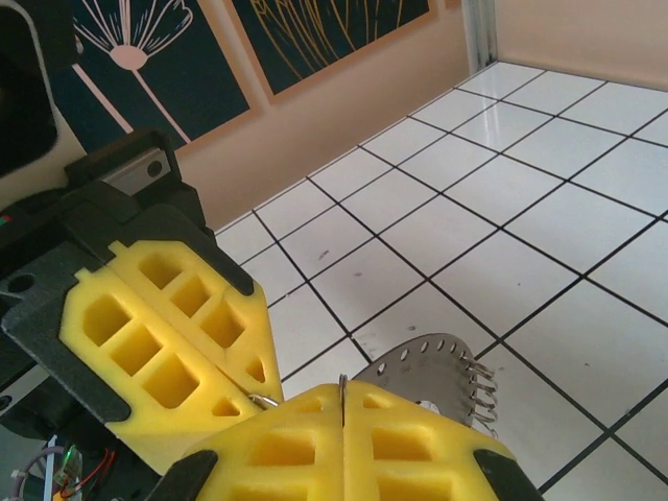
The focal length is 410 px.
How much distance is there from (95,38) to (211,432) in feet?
1.915

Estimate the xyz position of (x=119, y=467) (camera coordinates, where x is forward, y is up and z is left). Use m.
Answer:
(0.381, -0.198, 0.200)

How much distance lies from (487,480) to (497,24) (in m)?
0.849

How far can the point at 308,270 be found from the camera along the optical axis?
499 mm

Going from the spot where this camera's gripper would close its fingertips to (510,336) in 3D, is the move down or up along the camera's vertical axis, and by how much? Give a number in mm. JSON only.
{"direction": "down", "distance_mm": 36}

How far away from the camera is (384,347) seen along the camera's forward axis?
389 mm

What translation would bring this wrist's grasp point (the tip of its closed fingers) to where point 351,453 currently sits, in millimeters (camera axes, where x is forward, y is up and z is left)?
(-30, 4, -1)

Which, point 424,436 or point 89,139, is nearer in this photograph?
point 424,436

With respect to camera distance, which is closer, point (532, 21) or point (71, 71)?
point (71, 71)

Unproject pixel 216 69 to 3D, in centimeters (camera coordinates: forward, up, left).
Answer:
(59.2, 26.8, 16.9)

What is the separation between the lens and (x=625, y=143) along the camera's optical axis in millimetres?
473

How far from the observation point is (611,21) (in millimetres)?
562

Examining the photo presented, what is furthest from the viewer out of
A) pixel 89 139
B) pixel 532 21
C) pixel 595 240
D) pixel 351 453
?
pixel 532 21

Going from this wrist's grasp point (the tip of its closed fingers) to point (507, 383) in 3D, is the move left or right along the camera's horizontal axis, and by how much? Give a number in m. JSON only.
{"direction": "right", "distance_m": 0.137}

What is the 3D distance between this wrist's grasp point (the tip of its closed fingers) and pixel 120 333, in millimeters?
57

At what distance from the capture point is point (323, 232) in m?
0.543

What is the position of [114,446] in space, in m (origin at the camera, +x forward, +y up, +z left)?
(0.390, -0.183, 0.210)

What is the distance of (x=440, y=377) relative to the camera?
0.151m

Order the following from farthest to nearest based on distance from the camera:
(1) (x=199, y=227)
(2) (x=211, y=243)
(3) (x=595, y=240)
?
(3) (x=595, y=240) > (1) (x=199, y=227) > (2) (x=211, y=243)

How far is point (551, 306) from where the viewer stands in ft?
1.187

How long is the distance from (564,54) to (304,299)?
57.3 centimetres

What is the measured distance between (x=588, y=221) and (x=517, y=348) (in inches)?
6.52

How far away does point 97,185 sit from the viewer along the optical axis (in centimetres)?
12.4

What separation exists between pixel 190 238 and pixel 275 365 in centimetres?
4.4

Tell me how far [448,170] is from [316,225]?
0.190 meters

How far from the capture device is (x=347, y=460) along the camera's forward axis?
0.061 metres

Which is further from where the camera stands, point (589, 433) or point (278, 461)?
point (589, 433)
